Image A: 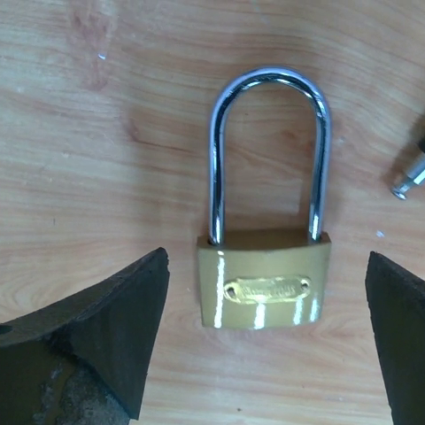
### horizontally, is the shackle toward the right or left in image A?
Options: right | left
right

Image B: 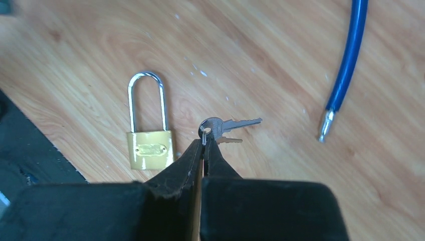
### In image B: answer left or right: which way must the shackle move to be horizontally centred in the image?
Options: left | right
right

